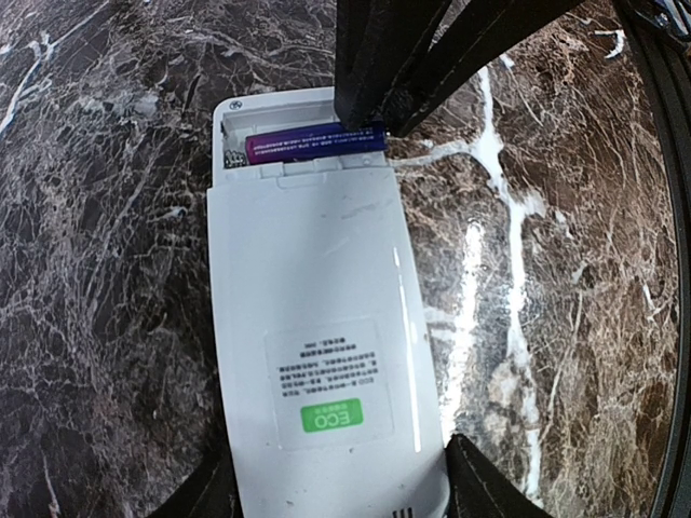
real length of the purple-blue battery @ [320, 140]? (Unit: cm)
4.1 cm
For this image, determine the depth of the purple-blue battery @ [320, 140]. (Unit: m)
0.103 m
